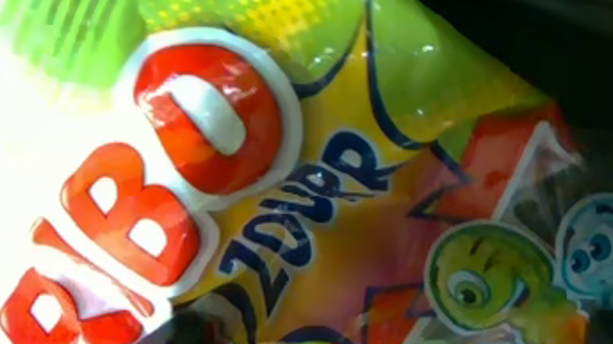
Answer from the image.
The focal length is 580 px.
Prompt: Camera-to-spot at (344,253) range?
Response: 88 millimetres.

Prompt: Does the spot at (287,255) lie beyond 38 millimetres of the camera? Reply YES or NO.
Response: YES.

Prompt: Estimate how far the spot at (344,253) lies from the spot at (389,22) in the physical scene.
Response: 35 millimetres.

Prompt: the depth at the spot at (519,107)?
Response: 81 millimetres.

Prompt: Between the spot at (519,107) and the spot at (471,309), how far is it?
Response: 32 millimetres.

